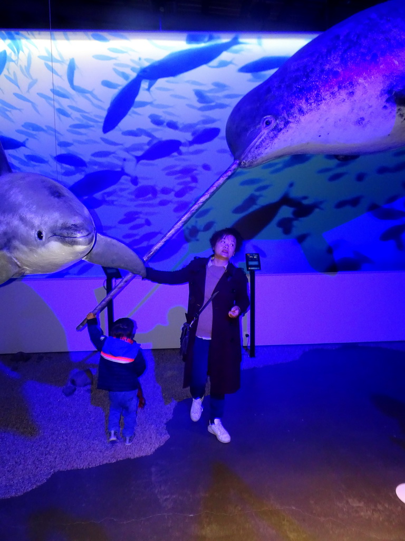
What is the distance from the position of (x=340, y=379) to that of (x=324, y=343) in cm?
100

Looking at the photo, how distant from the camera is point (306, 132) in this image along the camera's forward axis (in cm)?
177

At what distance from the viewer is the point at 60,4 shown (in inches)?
130

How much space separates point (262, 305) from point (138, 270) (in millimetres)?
2588

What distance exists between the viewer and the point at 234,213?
440cm

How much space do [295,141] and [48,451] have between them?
2.64 meters

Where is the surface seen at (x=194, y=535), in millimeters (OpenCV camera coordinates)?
(-43, 1383, 1690)

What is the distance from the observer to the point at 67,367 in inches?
146

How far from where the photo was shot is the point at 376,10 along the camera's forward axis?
67.1 inches

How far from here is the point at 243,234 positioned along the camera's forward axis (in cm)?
446

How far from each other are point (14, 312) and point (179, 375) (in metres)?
2.19

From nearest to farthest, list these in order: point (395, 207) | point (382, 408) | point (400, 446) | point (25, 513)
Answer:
point (25, 513) < point (400, 446) < point (382, 408) < point (395, 207)

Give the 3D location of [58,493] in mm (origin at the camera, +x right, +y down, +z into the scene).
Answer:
(-873, 1346, 1962)

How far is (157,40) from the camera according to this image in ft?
12.3

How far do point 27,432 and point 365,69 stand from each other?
10.8 feet

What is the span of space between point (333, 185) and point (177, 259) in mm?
2327

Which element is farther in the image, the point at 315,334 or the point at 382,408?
the point at 315,334

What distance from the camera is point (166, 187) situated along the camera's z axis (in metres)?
4.34

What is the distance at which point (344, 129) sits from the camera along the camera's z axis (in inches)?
68.9

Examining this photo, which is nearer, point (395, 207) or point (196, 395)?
point (196, 395)

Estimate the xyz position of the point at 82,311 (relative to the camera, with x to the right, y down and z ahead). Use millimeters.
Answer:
(-1499, 515, 4031)

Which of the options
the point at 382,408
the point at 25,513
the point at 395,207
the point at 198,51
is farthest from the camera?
the point at 395,207

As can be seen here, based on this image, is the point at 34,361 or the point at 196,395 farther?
the point at 34,361
